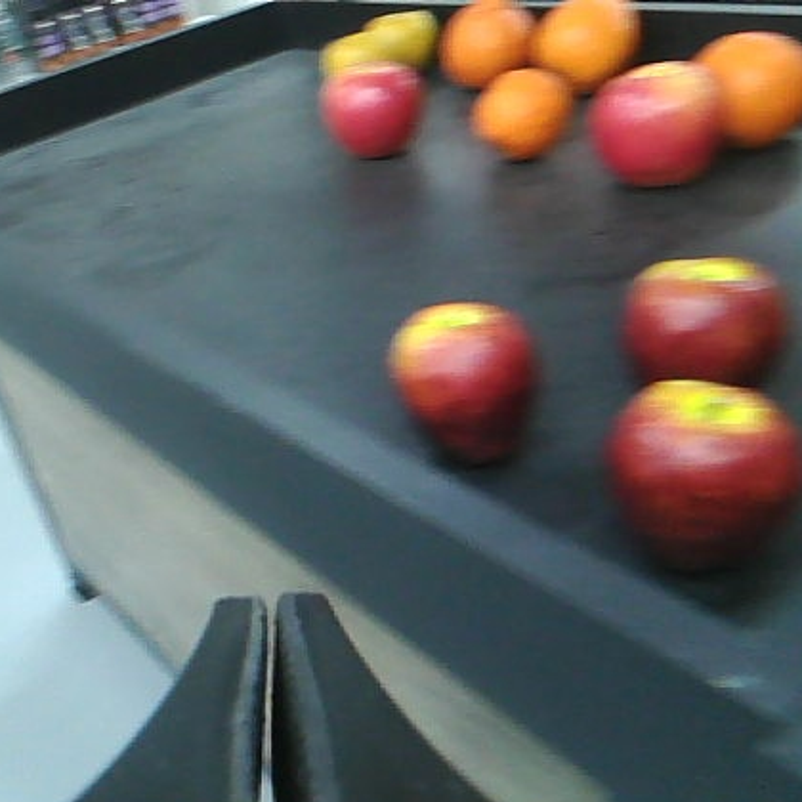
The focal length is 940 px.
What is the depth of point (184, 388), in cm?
55.1
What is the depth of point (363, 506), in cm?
43.8
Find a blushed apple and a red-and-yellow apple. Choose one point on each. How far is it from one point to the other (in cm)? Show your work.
Blushed apple: at (655, 115), depth ~ 72.7 cm
Red-and-yellow apple: at (464, 363), depth ~ 48.6 cm
Offset in the image plane ~ 28.6 cm
Depth offset = 72.7 - 48.6 = 24.1 cm
Distance = sqrt(offset in the image plane**2 + depth offset**2) = sqrt(28.6**2 + 24.1**2) = 37.4 cm
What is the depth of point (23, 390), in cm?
117.7
